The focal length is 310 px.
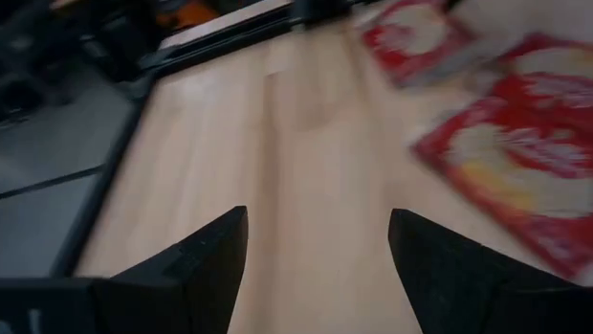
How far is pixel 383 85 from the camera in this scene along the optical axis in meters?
0.397

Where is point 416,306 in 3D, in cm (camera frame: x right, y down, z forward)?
(3.4, 4.0, 8.8)

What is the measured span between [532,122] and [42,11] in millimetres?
3996

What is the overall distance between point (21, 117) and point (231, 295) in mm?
4219

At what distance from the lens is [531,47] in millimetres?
335

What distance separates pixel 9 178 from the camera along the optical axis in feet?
8.176

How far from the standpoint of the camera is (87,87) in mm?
3112

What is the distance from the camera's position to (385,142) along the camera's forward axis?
0.340 meters

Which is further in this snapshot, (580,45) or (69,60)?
(69,60)

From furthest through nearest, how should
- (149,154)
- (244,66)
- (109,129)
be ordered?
(109,129)
(244,66)
(149,154)

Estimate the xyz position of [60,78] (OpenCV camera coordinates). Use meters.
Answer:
(-2.564, -0.957, 3.334)

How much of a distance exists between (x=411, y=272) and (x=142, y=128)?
21.61 inches

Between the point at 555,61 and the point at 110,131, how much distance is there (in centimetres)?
269.9

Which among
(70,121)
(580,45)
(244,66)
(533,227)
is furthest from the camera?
(70,121)

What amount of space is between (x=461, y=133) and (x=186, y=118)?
1.333ft

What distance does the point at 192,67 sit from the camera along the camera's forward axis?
62.1 cm

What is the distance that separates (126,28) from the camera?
8.074ft

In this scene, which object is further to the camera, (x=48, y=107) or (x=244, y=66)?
(x=48, y=107)

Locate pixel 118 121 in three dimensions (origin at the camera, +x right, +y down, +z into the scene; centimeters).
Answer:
(-142.0, -36.5, 244.8)

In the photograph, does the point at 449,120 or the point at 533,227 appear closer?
the point at 533,227

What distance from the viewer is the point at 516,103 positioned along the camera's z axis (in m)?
0.297

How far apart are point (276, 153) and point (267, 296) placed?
0.173 m

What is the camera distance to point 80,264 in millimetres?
382
